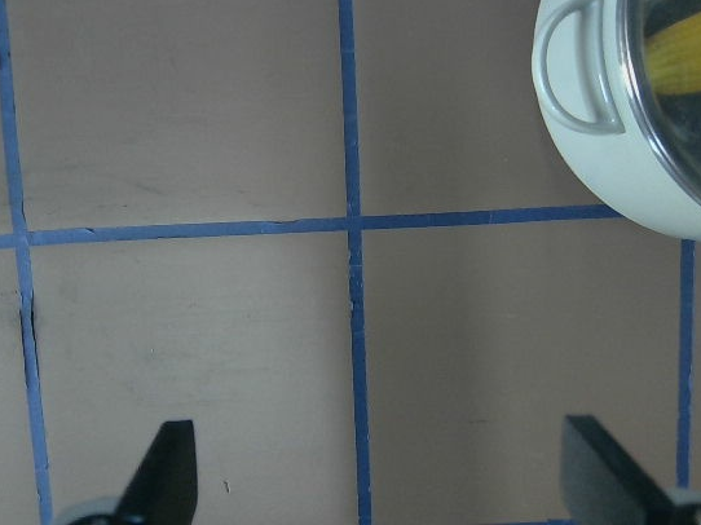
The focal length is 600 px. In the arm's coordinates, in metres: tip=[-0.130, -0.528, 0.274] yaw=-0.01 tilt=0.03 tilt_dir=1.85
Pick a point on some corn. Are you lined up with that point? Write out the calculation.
Corn: at (690, 56)
Spot straight below the gripper: (347, 266)
Error right in the picture ≈ 0.193 m
Error up in the picture ≈ 0.131 m
Picture right, in the arm's axes = (cos(yaw), sin(yaw)) = (cos(-0.01), sin(-0.01)) = (1.000, -0.010)
Picture up, in the arm's axes = (-sin(yaw), cos(yaw)) = (0.010, 1.000)
Move = error right × picture right + error up × picture up = 0.193 × (1.000, -0.010) + 0.131 × (0.010, 1.000) = (0.194, 0.129) m
Goal = tip + move = (-0.130, -0.528) + (0.194, 0.129) = (0.064, -0.399) m
Length of the move = √(0.194² + 0.129²) = 0.233 m
Lined up (within 0.02 m)? 0.233 ≥ 0.02, so no
